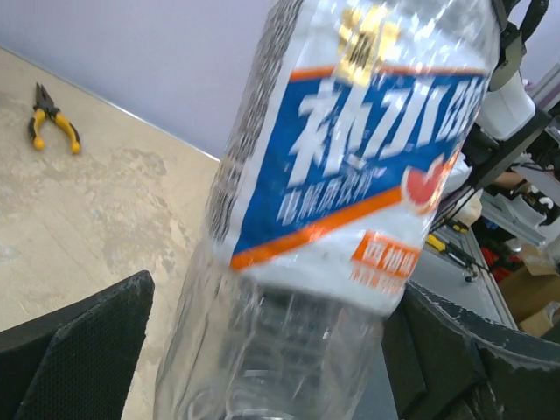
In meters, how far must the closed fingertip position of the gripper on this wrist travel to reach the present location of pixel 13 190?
0.428

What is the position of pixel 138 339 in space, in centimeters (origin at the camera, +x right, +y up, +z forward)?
(-4.9, -4.5, 13.1)

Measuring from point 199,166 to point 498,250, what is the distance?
1336 millimetres

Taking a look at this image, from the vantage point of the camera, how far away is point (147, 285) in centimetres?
14.0

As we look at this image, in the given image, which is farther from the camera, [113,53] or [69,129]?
[113,53]

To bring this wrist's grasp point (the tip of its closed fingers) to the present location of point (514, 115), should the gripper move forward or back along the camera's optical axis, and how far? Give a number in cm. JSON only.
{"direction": "forward", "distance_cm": 29.1}

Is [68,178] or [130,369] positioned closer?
[130,369]

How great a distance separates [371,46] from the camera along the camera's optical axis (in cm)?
7.9

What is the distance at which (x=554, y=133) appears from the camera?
19.67 inches

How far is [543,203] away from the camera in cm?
119.5

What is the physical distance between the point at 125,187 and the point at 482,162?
0.496 meters

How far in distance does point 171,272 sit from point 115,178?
0.171 m

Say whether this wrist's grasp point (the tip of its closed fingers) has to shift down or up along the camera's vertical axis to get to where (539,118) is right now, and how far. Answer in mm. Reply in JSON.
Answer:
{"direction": "up", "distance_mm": 137}

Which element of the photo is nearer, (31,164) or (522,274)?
(31,164)

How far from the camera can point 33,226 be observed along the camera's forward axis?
0.424 meters

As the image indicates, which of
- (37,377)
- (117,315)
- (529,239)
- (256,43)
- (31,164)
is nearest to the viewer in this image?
(37,377)

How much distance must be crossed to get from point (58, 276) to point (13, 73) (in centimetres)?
38.9

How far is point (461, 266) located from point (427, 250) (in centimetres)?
10.0

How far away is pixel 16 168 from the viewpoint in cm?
46.6

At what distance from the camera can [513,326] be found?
770mm

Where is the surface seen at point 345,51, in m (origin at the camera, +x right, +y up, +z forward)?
(0.014, 0.034, 0.079)

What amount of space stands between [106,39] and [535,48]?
704mm

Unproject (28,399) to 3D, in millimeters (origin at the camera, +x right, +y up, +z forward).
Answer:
(-48, -36, 72)

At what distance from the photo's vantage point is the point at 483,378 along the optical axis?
0.069m

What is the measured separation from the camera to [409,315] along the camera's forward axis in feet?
0.352

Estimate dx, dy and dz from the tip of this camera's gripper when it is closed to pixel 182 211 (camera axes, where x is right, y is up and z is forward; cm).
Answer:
(-13.9, 2.3, 41.0)

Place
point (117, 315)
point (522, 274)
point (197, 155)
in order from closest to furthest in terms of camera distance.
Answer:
point (117, 315), point (197, 155), point (522, 274)
